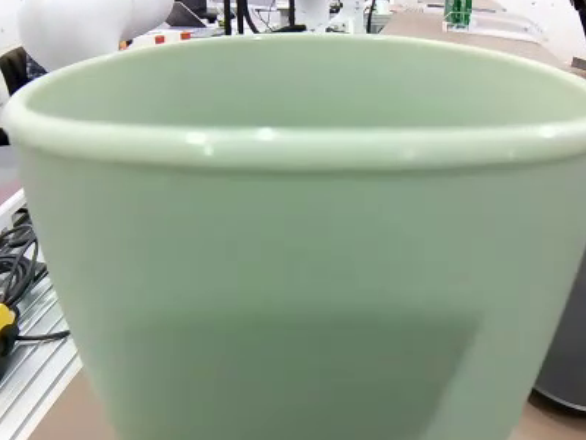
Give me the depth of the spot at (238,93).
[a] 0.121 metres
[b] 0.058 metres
a
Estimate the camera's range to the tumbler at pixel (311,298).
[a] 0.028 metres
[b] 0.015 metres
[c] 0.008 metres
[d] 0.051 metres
d
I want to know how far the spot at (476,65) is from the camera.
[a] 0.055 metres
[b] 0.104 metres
b
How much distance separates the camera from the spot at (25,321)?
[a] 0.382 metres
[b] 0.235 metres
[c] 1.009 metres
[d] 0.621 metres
d
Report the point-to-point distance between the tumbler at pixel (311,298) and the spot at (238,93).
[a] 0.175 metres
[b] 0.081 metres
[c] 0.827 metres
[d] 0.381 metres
b
